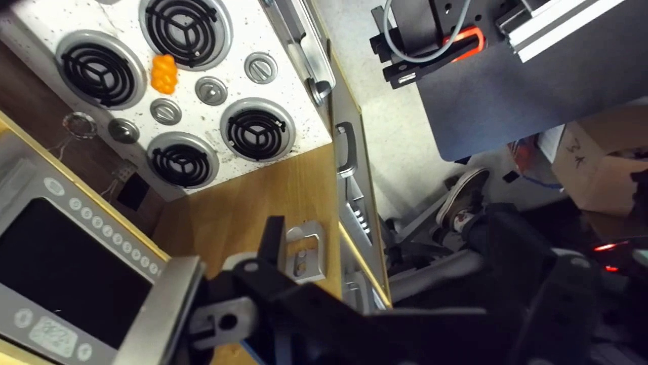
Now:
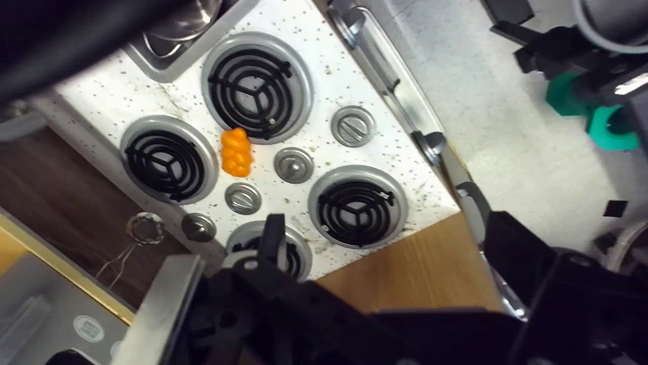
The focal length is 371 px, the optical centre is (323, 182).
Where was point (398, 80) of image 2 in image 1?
[304, 33]
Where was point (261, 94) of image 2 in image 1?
[190, 30]
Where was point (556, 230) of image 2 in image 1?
[420, 170]
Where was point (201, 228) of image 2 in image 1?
[127, 132]
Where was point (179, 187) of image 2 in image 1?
[110, 95]
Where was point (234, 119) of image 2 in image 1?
[165, 46]
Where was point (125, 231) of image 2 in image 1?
[62, 125]
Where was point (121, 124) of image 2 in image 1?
[58, 32]
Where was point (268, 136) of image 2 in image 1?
[192, 64]
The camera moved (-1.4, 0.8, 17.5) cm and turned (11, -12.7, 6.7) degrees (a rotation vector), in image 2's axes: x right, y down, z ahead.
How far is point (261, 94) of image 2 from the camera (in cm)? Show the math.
In image 1: (190, 30)
Lens distortion: small
With the camera's turn undone = (190, 30) rotated by (-11, 12.7, -6.7) degrees = (271, 124)
Shift in y = 124 - 94 = 30 px
Pixels from centre = 124 - 182 = -58 px
Depth = (focal length * move down - pixels from centre * move ahead) / shift = (371 * 0.8 - (-58) * 17.5) / 30 = (296.8 - (-1015)) / 30 = 1311.8 / 30 = 43.7 cm
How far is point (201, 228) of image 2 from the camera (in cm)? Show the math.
In image 1: (127, 132)
Lens distortion: small
With the camera's turn undone = (127, 132) rotated by (-11, 12.7, -6.7) degrees = (223, 222)
Shift in x = 223 - 201 = 22 px
Pixels from centre = 223 - 323 = -100 px
Depth = (focal length * move right - pixels from centre * move ahead) / shift = (371 * (-1.4) - (-100) * 17.5) / 22 = (-519.4 - (-1750)) / 22 = 1230.6 / 22 = 55.9 cm
